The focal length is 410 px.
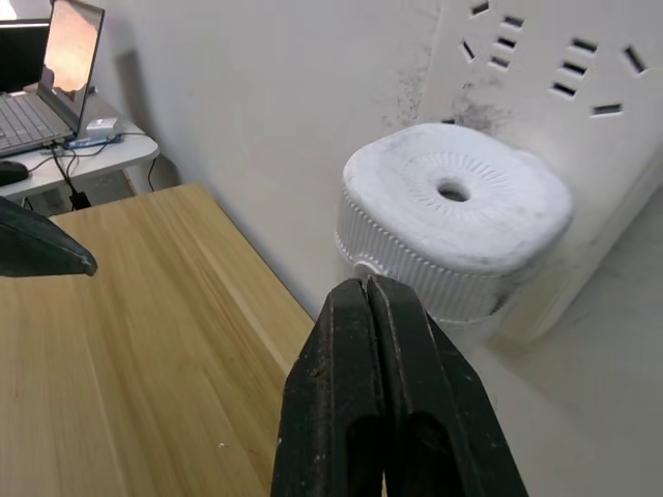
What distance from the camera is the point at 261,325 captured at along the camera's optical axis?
15.77 inches

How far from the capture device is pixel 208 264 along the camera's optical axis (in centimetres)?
46.9

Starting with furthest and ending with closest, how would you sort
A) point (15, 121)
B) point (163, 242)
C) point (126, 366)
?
point (15, 121) > point (163, 242) > point (126, 366)

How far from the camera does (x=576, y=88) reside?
11.1 centimetres

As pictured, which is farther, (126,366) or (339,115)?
(126,366)

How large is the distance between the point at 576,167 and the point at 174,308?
386mm

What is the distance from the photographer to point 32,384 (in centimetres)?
34.2

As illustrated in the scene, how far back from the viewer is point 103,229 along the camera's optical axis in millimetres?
511

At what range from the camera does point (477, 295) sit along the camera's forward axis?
0.313 ft

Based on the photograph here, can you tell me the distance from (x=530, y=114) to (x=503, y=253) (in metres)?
0.057

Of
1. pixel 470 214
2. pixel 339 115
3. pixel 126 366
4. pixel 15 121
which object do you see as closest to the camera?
pixel 470 214

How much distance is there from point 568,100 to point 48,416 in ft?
1.309

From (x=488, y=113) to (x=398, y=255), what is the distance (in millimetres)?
73

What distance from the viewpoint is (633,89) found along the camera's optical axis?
101mm

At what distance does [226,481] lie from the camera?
28.4 centimetres

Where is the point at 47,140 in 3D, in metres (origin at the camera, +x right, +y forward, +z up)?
(-0.529, 0.735, 0.206)

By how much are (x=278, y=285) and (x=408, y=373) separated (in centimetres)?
38.6

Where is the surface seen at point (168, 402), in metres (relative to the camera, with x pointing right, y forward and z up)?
(-0.136, 0.331, -0.123)

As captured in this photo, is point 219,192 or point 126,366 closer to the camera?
point 126,366

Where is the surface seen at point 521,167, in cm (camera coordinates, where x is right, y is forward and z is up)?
(5.4, 11.6, 2.4)

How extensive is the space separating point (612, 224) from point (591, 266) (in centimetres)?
1.5

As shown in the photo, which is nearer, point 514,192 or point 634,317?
point 514,192

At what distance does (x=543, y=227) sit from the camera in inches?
3.95
